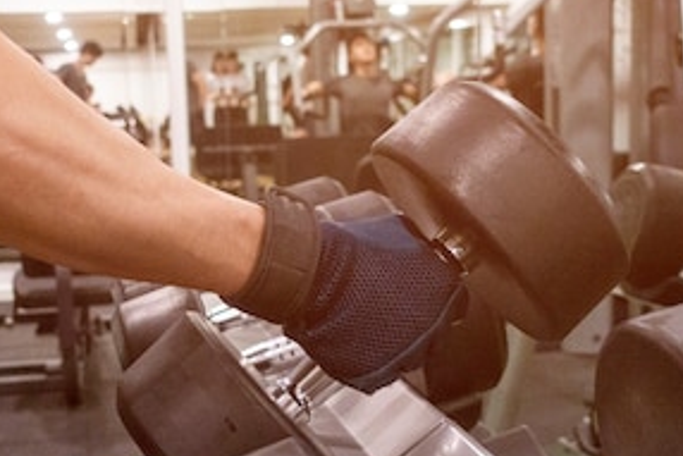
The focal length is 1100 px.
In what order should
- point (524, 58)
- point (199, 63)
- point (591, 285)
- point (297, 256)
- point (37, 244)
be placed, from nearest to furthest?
1. point (37, 244)
2. point (297, 256)
3. point (591, 285)
4. point (524, 58)
5. point (199, 63)

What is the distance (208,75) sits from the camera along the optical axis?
241 inches

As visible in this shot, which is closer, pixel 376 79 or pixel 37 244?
pixel 37 244

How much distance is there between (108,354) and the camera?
16.6 feet

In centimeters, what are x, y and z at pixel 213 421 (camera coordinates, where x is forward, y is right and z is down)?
(104, -12, 18)

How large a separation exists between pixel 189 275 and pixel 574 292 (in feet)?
1.16

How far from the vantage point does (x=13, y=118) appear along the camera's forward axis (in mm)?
628

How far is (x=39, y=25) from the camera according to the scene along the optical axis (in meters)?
6.29

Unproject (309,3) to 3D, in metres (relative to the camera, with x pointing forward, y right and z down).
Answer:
(6.59, -0.20, -1.30)

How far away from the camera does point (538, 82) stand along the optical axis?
464 cm

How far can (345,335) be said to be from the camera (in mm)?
827

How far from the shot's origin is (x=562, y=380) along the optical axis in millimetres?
4108

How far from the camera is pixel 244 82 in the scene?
633 centimetres

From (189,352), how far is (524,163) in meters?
0.39

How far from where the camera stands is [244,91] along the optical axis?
20.7 feet

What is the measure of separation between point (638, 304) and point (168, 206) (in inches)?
99.0

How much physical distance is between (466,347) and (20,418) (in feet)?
8.54

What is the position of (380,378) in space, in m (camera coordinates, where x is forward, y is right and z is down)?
(0.86, 0.03, 0.12)

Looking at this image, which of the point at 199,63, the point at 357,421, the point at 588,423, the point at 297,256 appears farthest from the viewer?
the point at 199,63

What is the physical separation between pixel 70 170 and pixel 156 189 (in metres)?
0.06

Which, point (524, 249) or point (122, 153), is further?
point (524, 249)

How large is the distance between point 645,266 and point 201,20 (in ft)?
13.5

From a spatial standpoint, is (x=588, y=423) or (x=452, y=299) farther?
(x=588, y=423)
